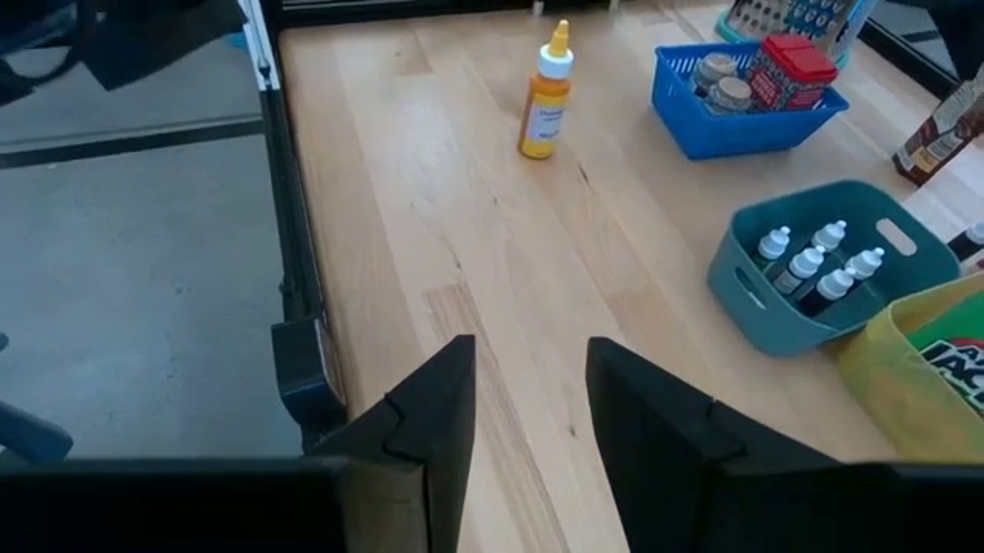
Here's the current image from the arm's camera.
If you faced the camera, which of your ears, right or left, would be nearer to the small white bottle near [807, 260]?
Left.
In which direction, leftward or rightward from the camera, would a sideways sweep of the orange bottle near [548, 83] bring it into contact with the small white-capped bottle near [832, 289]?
Rightward.
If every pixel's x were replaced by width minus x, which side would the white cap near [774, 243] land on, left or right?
Left.
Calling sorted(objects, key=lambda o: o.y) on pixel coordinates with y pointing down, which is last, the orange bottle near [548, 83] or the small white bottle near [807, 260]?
The small white bottle.
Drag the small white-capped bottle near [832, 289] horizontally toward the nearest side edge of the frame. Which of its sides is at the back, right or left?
Left.
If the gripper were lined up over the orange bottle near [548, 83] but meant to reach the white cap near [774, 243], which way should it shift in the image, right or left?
Right.
